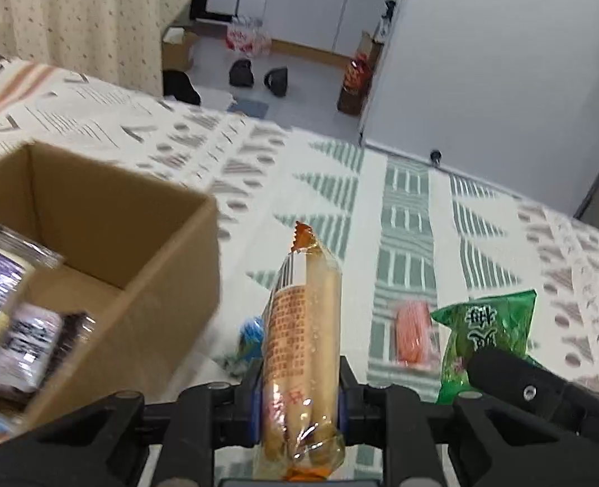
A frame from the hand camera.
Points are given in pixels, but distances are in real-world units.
d(the spot at (414, 0), the spot at (5, 405)) - 141.7 cm
d(the spot at (277, 57), the spot at (84, 60)) - 183.4 cm
d(the spot at (9, 408), the spot at (34, 31)) - 70.7 cm
depth margin the spot at (277, 57) over the spot at (5, 405) - 216.8 cm
the spot at (34, 31) camera depth - 56.6 cm
farther from lens, the spot at (337, 389) or the spot at (9, 408) - the spot at (9, 408)
the spot at (414, 0) depth - 114.6 cm
